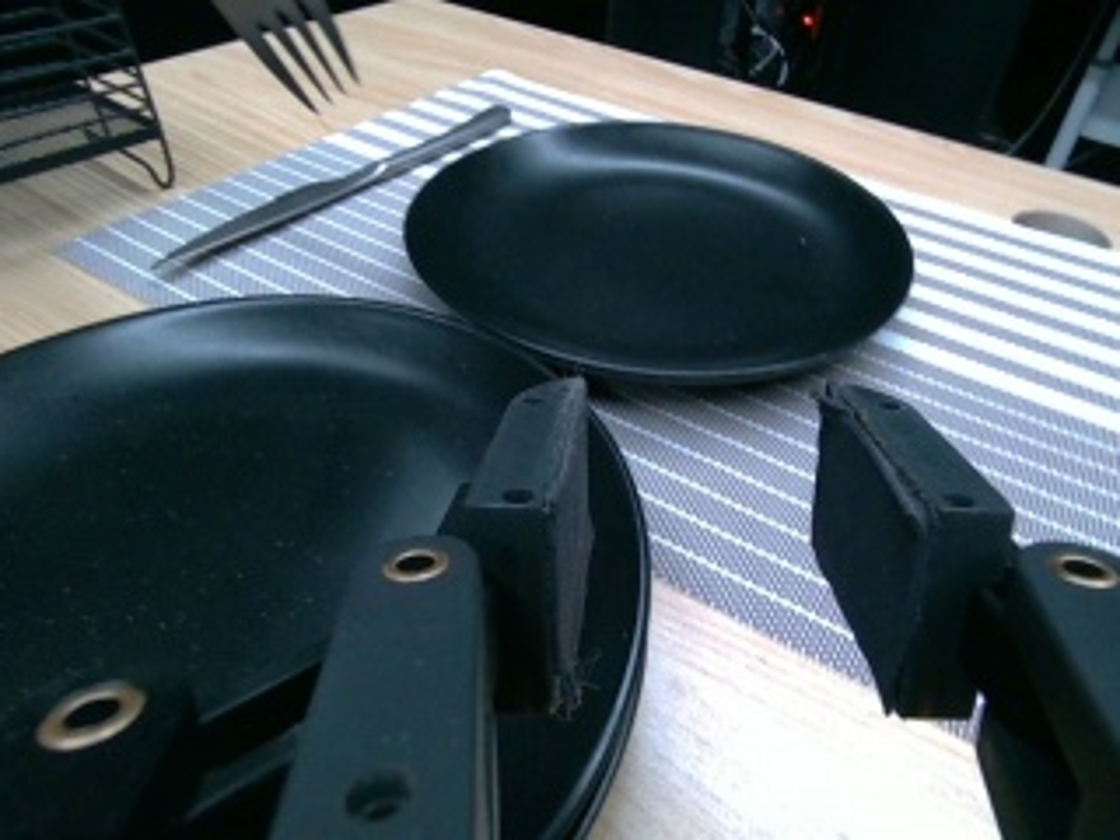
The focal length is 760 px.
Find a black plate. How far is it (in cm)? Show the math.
Location: (666, 253)
Opposite edges: (406, 229), (912, 275)
Apparent span = √((912 - 406)² + (275 - 229)²) = 508 px
Physical span ≈ 20.6 cm
Depth = focal length · physical span / apparent span = 760 · 20.6 / 508 = 30.8 cm
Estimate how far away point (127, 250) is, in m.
0.33
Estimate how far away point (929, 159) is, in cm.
46.0
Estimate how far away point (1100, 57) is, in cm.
145.9
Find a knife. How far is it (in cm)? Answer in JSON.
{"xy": [316, 194], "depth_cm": 36.8}
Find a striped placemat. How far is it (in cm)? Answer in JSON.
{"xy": [1037, 348], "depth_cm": 31.8}
